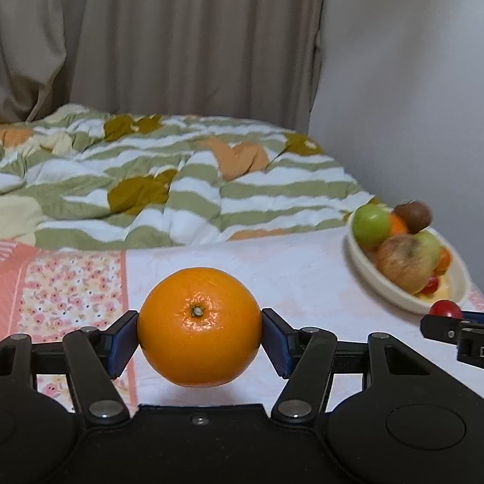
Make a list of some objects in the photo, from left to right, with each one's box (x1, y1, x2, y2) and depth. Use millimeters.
1. white bowl: [346, 215, 471, 315]; 342 mm
2. green apple: [352, 204, 391, 247]; 343 mm
3. brown round fruit: [377, 234, 435, 294]; 300 mm
4. brown round fruit: [392, 201, 433, 234]; 370 mm
5. green apple: [415, 230, 442, 266]; 339 mm

